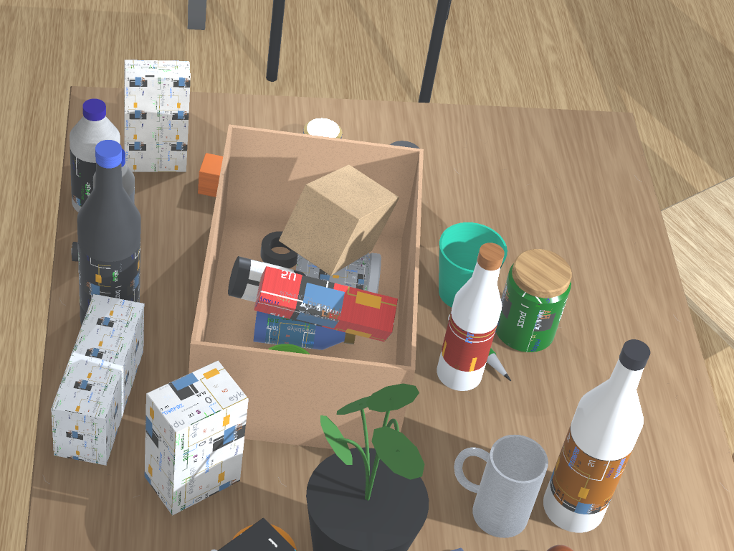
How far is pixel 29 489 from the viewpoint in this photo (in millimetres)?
2734

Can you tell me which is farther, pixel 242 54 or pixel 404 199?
pixel 242 54

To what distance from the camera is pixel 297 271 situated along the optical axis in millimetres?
1866

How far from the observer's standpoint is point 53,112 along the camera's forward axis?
343.7 centimetres

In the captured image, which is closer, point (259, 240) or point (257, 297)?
point (257, 297)

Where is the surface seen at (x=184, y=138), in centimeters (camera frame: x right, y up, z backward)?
(-25.6, 19.3, -206.1)

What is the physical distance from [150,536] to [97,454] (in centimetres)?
12.1

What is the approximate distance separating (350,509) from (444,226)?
23.81 inches

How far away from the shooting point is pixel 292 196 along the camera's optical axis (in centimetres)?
202.2

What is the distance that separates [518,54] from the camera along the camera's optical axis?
12.478ft

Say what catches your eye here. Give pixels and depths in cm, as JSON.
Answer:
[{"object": "mug", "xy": [500, 493], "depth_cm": 169.5}, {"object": "box", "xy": [338, 219], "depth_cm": 180.9}]

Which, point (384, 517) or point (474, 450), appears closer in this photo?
point (384, 517)

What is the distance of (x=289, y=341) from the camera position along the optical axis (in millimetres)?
1883

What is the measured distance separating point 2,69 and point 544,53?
54.02 inches

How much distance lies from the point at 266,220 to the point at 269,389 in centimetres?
38.9

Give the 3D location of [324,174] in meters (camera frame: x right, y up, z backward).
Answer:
(-0.058, 0.136, -1.988)

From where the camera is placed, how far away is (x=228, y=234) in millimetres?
2033

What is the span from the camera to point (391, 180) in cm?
198.9
